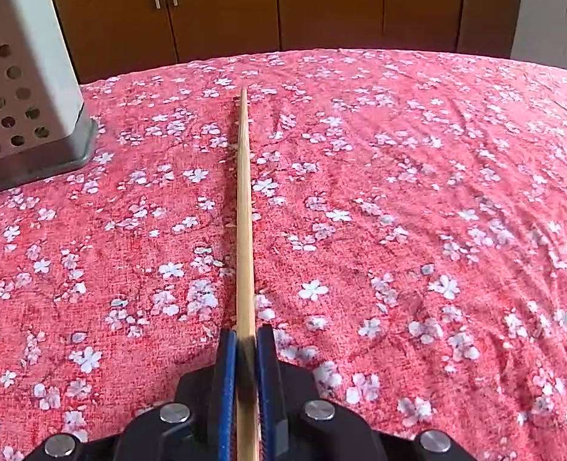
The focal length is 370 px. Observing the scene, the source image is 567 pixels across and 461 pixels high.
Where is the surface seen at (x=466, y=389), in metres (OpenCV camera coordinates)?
(0.068, 0.056, 0.116)

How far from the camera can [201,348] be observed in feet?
0.425

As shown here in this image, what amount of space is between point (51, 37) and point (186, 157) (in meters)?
0.114

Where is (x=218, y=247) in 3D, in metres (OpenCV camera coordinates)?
(-0.028, 0.008, 0.163)

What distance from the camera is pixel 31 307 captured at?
0.139 metres

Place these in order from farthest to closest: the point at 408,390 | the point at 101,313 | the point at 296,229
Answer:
the point at 296,229, the point at 101,313, the point at 408,390

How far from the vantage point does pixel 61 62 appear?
18.2cm

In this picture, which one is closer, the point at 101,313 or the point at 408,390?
the point at 408,390

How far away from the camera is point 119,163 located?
20.9 cm

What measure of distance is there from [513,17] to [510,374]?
1.916m

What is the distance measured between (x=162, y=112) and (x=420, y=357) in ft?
0.736

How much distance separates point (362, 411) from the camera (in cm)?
11.3

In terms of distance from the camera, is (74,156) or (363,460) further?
(74,156)

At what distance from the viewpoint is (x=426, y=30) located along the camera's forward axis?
4.416ft

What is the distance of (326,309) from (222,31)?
1.321 metres

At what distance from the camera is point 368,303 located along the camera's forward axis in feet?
0.467

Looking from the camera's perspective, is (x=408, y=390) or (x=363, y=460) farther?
(x=408, y=390)

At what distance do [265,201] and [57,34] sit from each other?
165 millimetres

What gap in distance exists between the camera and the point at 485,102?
0.867 feet

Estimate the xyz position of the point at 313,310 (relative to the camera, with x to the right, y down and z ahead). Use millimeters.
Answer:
(12, 30, 141)

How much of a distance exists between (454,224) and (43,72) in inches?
9.04

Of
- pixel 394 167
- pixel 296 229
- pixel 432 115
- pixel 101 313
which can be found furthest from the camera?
pixel 432 115

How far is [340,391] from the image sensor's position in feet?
0.387
